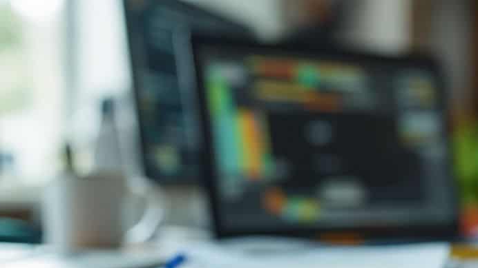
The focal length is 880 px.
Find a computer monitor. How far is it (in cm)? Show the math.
Pixel: (323, 142)
Opposite edges: (201, 107), (452, 178)
Apparent size = sqrt((452 - 201)^2 + (178 - 107)^2) = 261 px
Actual size ≈ 33.6 cm
Distance from the camera = focal length * actual size / apparent size = 880 * 33.6 / 261 = 113.3 cm
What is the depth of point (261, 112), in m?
1.078
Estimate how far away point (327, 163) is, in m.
1.134
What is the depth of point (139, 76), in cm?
111.5
